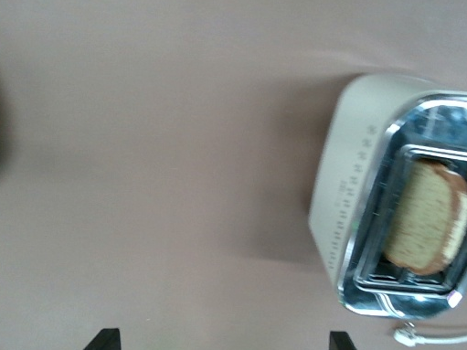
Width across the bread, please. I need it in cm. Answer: 6.7 cm
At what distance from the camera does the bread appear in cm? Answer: 32.1 cm
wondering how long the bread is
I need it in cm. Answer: 10.0 cm
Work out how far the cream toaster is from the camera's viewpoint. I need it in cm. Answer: 38.2 cm
